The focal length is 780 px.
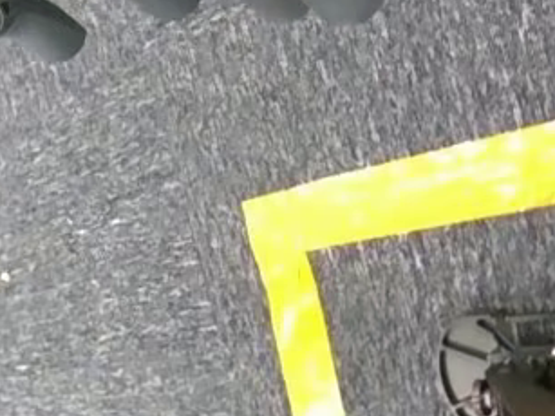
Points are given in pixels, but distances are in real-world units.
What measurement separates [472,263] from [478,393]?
52 mm

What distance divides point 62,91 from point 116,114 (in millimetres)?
39

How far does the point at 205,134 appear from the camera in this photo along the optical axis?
1.245 feet

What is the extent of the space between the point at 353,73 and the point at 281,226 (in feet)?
0.25

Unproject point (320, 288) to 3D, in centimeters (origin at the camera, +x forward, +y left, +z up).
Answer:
(35.5, -1.8, -3.7)

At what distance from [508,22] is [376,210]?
3.52 inches

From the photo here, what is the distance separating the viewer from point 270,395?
36.9cm

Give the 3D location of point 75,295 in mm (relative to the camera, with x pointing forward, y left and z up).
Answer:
(423, 113, -49)

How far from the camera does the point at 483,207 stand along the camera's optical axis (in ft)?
1.06

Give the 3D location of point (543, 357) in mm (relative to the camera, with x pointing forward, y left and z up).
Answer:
(303, -99, -57)

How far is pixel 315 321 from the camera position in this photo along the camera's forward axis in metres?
0.36

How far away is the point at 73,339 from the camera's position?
424mm

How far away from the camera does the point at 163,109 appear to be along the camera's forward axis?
390mm

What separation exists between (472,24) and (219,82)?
117 millimetres

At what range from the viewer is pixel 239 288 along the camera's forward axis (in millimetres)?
375

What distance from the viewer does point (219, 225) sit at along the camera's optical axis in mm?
378

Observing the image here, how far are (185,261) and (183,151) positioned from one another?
5.5cm

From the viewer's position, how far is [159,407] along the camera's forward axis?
399 millimetres
